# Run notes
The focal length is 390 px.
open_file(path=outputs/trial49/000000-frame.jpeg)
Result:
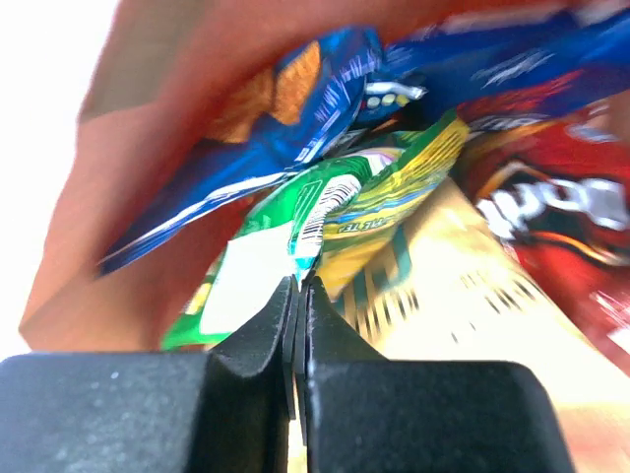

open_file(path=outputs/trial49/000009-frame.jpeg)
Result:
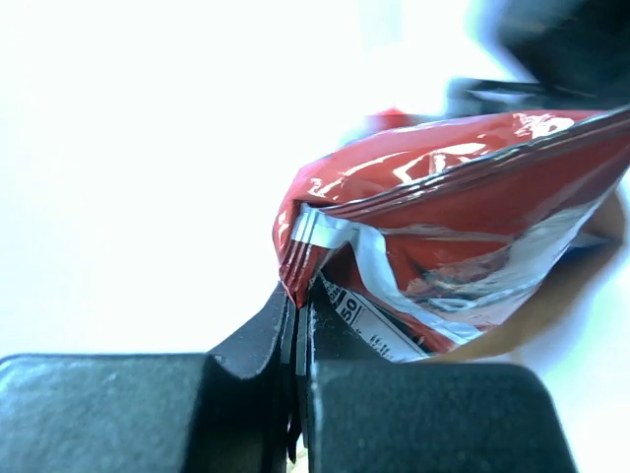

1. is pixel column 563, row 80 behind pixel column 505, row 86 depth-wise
No.
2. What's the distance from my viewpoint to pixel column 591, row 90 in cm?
18.6
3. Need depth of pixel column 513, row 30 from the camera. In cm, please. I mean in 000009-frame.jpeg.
17.7
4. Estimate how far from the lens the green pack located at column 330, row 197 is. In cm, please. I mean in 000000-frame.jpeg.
13.7
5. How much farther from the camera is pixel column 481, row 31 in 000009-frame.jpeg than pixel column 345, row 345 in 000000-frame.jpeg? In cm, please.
11.3
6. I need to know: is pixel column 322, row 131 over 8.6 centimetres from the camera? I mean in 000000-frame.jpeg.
Yes.
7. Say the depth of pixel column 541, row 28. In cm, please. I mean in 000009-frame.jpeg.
17.0
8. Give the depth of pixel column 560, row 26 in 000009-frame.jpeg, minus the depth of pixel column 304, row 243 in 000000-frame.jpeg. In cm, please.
3.4
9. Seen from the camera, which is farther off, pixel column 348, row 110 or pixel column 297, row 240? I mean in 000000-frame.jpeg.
pixel column 348, row 110
